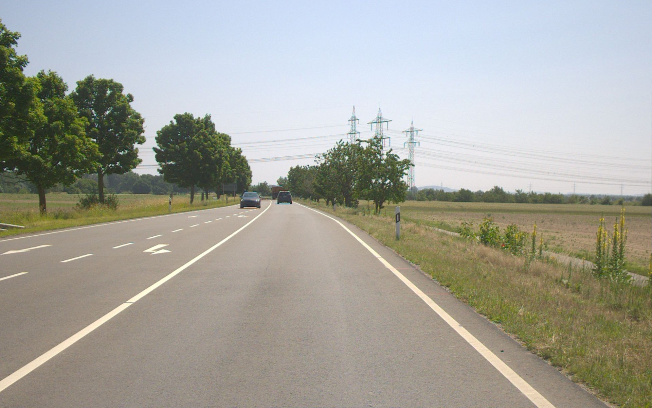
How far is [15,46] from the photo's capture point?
138ft

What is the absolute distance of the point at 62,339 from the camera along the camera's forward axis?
11725mm

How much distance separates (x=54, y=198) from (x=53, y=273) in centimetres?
3745

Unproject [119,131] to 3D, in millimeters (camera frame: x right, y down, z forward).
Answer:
(-12457, -4103, 70738)

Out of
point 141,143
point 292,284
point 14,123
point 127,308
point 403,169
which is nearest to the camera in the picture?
point 127,308

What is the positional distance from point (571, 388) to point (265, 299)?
747 cm

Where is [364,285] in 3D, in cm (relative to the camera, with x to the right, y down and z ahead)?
(64, 134, 1836)

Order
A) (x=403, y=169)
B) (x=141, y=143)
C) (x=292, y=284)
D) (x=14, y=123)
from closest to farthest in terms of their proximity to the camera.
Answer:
1. (x=292, y=284)
2. (x=14, y=123)
3. (x=141, y=143)
4. (x=403, y=169)

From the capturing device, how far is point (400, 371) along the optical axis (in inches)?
386

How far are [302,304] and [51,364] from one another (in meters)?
5.52

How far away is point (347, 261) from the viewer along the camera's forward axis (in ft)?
79.9

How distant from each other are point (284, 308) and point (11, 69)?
1137 inches

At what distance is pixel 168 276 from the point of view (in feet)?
66.3

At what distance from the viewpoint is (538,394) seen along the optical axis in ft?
28.4

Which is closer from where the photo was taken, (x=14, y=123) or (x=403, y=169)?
(x=14, y=123)

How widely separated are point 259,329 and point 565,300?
4912 millimetres

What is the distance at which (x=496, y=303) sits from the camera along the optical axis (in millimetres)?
14573

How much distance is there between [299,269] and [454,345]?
36.1ft

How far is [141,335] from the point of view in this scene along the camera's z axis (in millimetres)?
12038

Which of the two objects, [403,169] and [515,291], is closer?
[515,291]

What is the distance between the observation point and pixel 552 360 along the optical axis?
408 inches

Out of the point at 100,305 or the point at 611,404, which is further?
the point at 100,305

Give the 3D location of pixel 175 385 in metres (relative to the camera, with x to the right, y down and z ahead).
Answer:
(-1.15, 1.42, 8.99)
